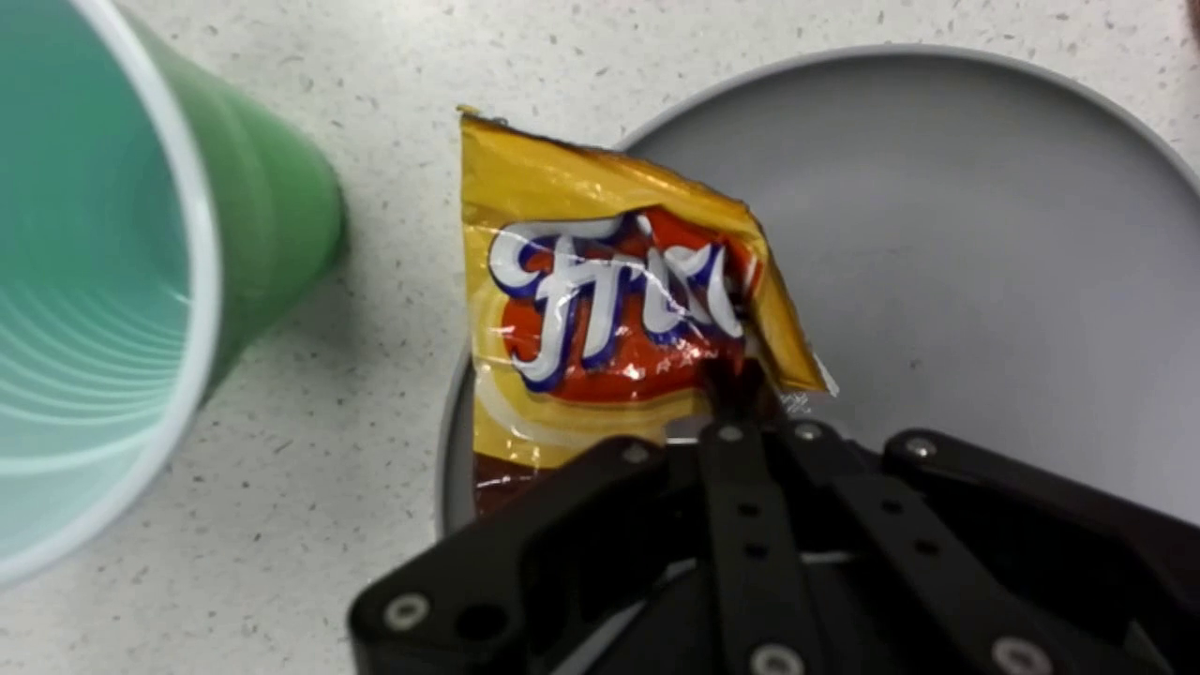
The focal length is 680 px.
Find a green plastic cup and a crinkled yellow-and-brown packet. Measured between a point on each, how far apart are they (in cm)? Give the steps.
Green plastic cup: pixel (227, 181), depth ≈ 9.0 cm
Crinkled yellow-and-brown packet: pixel (622, 273), depth ≈ 14.9 cm
Gap across the image ≈ 5.4 cm
Depth gap = 14.9 - 9.0 = 5.9 cm
Distance = sqrt(gap across the image^2 + depth gap^2) = sqrt(5.4^2 + 5.9^2) = 8.0 cm
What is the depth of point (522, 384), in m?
0.153
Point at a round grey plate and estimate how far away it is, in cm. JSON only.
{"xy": [972, 202], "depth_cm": 20.8}
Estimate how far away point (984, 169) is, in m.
0.205
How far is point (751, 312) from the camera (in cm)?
15.3
